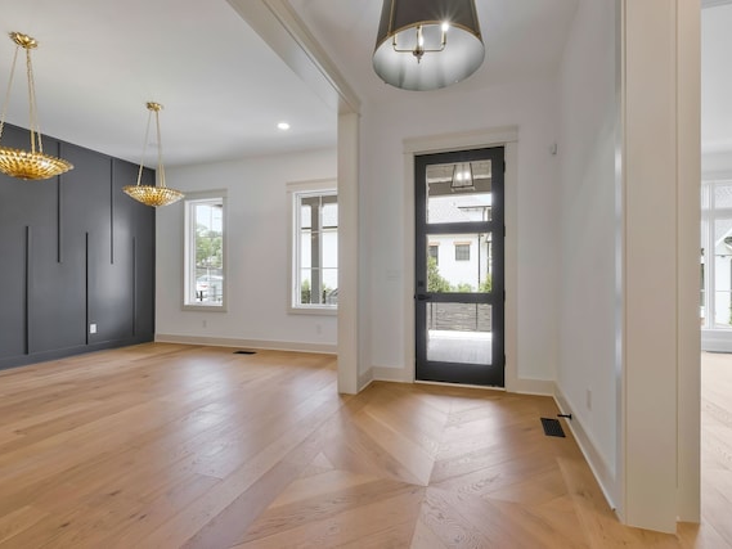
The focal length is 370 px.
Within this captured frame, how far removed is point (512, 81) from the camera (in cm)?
337

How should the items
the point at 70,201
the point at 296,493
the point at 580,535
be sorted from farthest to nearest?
1. the point at 70,201
2. the point at 296,493
3. the point at 580,535

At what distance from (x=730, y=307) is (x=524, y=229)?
15.7ft

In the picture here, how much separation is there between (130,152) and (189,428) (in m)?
4.54

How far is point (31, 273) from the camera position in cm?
459

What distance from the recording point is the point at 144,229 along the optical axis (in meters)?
6.07

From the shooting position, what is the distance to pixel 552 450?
2.27m

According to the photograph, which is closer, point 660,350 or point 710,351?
point 660,350

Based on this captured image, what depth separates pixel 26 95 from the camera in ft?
12.1

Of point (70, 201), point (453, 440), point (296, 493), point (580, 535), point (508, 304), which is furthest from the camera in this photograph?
point (70, 201)

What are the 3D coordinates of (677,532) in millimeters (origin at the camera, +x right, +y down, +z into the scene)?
(1295, 1076, 1537)

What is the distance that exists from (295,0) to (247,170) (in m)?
3.63

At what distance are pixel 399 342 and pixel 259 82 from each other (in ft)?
9.30

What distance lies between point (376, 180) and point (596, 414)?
2.72 meters

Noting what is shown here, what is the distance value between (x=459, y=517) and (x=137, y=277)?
237 inches

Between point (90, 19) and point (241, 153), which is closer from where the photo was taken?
point (90, 19)

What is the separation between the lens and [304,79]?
291 centimetres

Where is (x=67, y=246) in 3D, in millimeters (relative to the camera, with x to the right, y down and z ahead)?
(-4014, -380, 4988)

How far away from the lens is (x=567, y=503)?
1741 millimetres

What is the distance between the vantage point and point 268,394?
3427mm

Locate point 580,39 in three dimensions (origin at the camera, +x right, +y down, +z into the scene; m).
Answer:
(1.38, -1.51, 2.38)

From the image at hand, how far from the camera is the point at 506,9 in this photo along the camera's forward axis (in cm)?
245

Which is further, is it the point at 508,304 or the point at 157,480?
the point at 508,304
